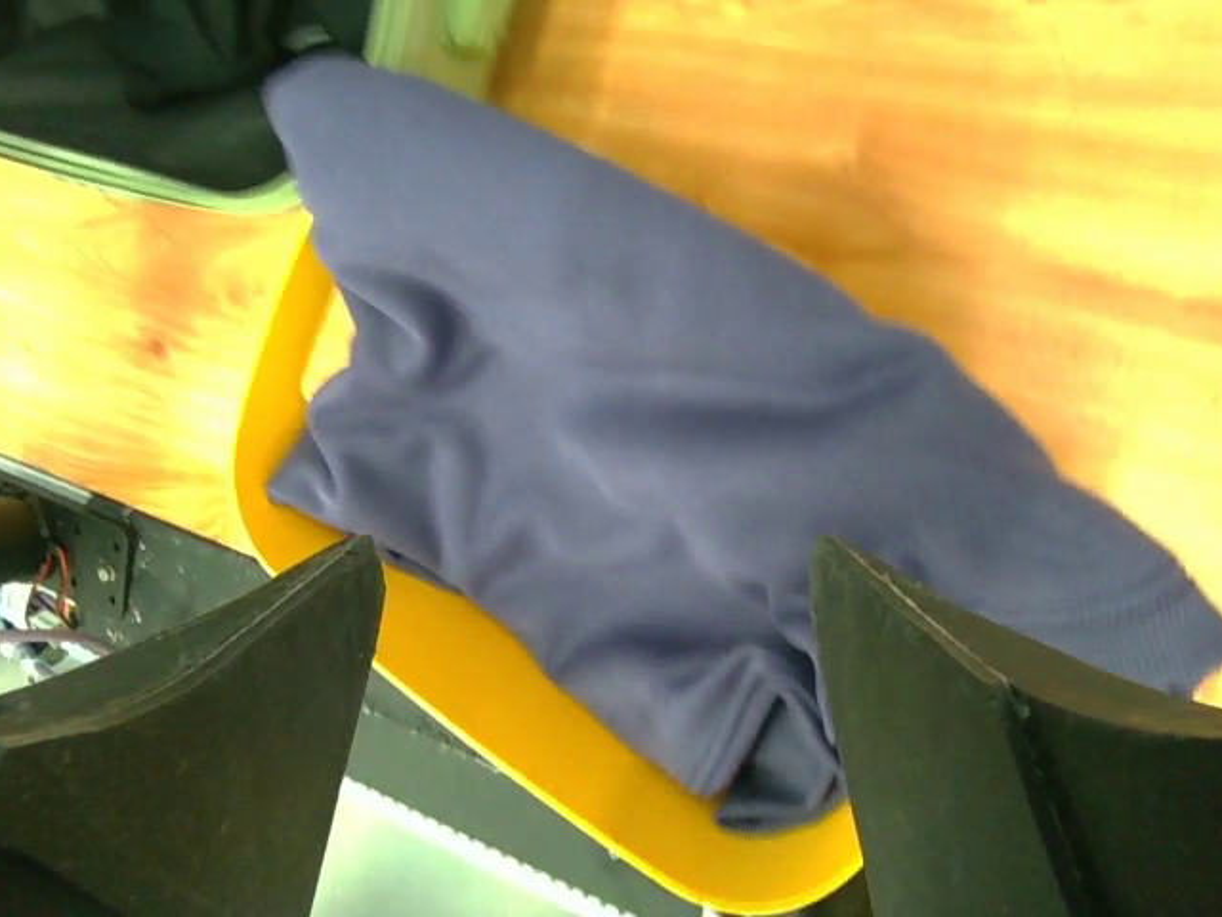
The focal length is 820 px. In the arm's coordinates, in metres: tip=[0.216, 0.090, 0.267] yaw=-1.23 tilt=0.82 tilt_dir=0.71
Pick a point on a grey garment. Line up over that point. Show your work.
Grey garment: at (623, 409)
Spot straight below the gripper: (727, 459)
Offset right in the picture ~ -0.046 m
Offset up in the picture ~ 0.014 m
Picture right, in the arm's axes = (cos(yaw), sin(yaw)) = (cos(-1.23), sin(-1.23)) = (0.334, -0.942)
Picture up, in the arm's axes = (-sin(yaw), cos(yaw)) = (0.942, 0.334)
Move = offset right * picture right + offset up * picture up = -0.046 * (0.334, -0.942) + 0.014 * (0.942, 0.334) = (-0.002, 0.048) m
Goal = tip + move = (0.216, 0.090) + (-0.002, 0.048) = (0.214, 0.138) m
Length of the move = sqrt((-0.002)**2 + 0.048**2) = 0.048 m
Already lined up (within 0.02 m)? 0.048 >= 0.02, so no
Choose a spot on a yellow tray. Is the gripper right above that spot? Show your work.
Yellow tray: at (453, 660)
Spot straight below the gripper: (727, 459)
Offset right in the picture ~ -0.135 m
Offset up in the picture ~ -0.103 m
Picture right, in the arm's axes = (cos(yaw), sin(yaw)) = (cos(-1.23), sin(-1.23)) = (0.334, -0.942)
Picture up, in the arm's axes = (-sin(yaw), cos(yaw)) = (0.942, 0.334)
Move = offset right * picture right + offset up * picture up = -0.135 * (0.334, -0.942) + (-0.103) * (0.942, 0.334) = (-0.142, 0.093) m
Goal = tip + move = (0.216, 0.090) + (-0.142, 0.093) = (0.074, 0.183) m
Length of the move = sqrt((-0.142)**2 + 0.093**2) = 0.170 m
Lined up (within 0.02 m)? 0.170 >= 0.02, so no
